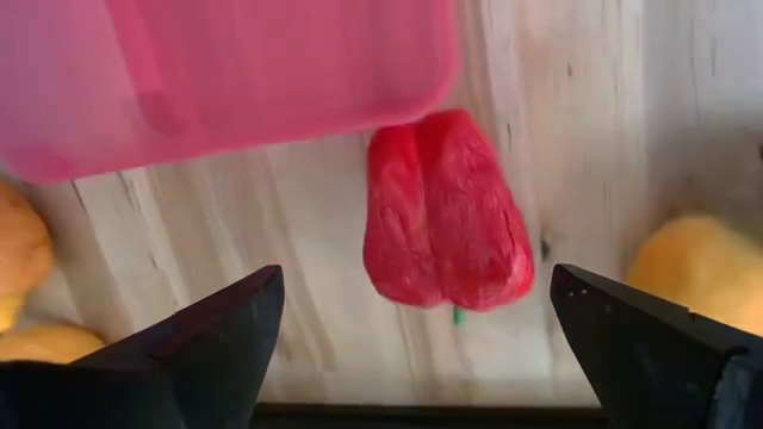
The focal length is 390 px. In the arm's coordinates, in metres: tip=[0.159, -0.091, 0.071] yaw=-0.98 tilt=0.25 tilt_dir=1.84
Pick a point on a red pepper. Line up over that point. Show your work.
Red pepper: pixel (444, 209)
Where the gripper would land: (437, 249)
Error right in the picture ≈ 0.002 m
Error up in the picture ≈ 0.013 m
Picture right, in the arm's axes = (cos(yaw), sin(yaw)) = (cos(-0.98), sin(-0.98)) = (0.557, -0.830)
Picture up, in the arm's axes = (-sin(yaw), cos(yaw)) = (0.830, 0.557)
Move = error right × picture right + error up × picture up = 0.002 × (0.557, -0.830) + 0.013 × (0.830, 0.557) = (0.012, 0.006) m
Target = tip + move = (0.159, -0.091) + (0.012, 0.006) = (0.171, -0.085) m
Length of the move = √(0.012² + 0.006²) = 0.013 m
Already lined up (within 0.02 m)? 0.013 < 0.02, so yes
